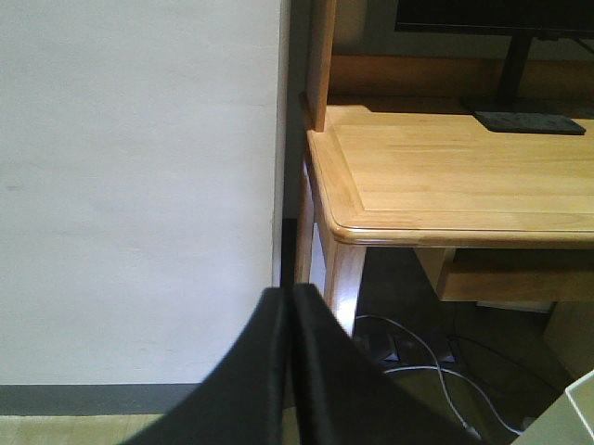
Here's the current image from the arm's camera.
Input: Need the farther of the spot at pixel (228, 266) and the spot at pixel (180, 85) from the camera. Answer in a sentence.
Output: Between the spot at pixel (228, 266) and the spot at pixel (180, 85), the one lying at greater depth is the spot at pixel (228, 266).
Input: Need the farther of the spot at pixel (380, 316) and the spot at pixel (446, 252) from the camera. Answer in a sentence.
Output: Between the spot at pixel (380, 316) and the spot at pixel (446, 252), the one lying at greater depth is the spot at pixel (380, 316).
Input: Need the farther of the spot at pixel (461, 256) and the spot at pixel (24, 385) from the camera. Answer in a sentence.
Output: Between the spot at pixel (461, 256) and the spot at pixel (24, 385), the one lying at greater depth is the spot at pixel (24, 385).
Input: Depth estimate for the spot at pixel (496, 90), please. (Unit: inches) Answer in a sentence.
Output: The distance from the camera to the spot at pixel (496, 90) is 37.8 inches.
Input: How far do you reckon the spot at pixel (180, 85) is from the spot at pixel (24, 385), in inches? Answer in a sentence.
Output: The straight-line distance between the spot at pixel (180, 85) and the spot at pixel (24, 385) is 30.8 inches.
